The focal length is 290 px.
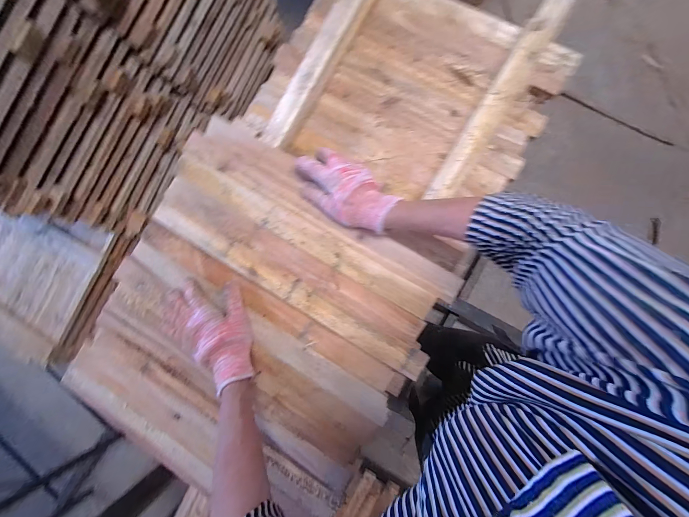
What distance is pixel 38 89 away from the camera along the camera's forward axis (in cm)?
65.9

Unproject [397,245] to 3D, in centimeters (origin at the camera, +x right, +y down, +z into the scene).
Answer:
(8.2, -2.0, 45.2)

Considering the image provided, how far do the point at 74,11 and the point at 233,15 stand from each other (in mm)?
499

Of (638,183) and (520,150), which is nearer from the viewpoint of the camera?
(520,150)

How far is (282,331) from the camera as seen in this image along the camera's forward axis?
465mm

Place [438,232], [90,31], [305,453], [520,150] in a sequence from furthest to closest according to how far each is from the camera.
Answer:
[90,31], [520,150], [305,453], [438,232]

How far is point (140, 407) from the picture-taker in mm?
501

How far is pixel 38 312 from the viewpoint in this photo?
1.032 m

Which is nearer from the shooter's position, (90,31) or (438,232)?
(438,232)

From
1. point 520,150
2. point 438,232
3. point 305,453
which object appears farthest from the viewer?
point 520,150

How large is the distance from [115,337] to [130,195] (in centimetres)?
65.8

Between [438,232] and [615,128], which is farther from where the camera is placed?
[615,128]

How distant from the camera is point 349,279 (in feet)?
1.491

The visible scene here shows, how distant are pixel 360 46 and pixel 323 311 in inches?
19.64

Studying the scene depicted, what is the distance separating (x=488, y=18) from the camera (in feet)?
1.787

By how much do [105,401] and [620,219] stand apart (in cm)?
186.5

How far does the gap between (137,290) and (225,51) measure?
3.155ft

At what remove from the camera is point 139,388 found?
1.644 feet

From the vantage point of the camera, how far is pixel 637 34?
1328mm

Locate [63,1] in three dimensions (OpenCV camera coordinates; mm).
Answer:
(-591, -541, 614)

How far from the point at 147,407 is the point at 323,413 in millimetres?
307

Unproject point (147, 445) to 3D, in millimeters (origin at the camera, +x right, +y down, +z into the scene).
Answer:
(-331, 315, 492)

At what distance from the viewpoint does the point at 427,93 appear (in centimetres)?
54.0
